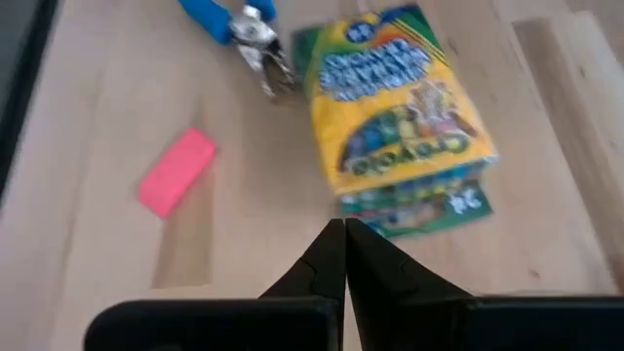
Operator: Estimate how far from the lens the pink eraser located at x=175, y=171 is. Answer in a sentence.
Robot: The pink eraser located at x=175, y=171 sits 17.4 centimetres from the camera.
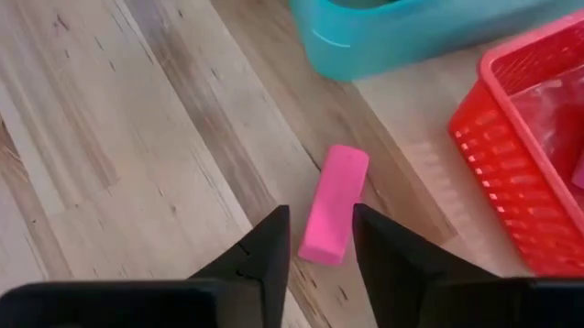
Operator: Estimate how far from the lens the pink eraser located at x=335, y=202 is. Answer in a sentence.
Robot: The pink eraser located at x=335, y=202 sits 14.1 centimetres from the camera.
